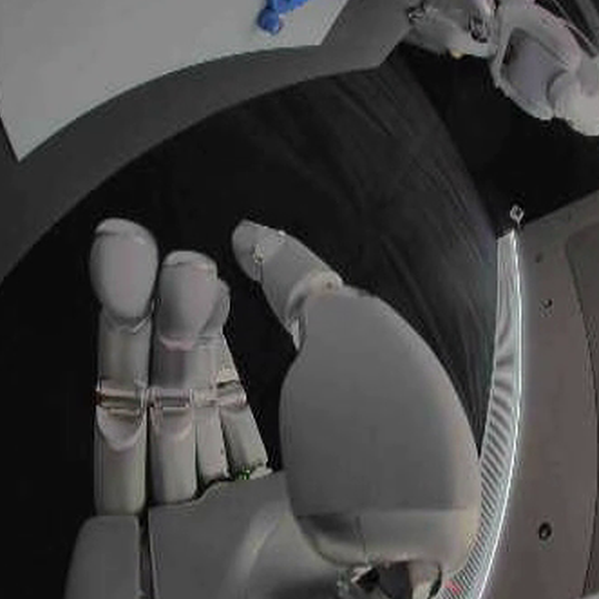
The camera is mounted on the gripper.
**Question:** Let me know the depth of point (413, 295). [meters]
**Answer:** Its depth is about 1.086 m.

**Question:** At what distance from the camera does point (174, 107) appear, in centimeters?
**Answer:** It's about 20.9 cm away.

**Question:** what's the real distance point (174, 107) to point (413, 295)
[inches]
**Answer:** That's roughly 43.5 in.

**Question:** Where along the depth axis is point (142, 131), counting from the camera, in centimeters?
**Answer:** About 19.4 cm.

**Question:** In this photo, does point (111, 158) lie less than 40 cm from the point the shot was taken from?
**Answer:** yes

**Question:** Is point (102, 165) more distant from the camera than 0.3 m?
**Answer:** no

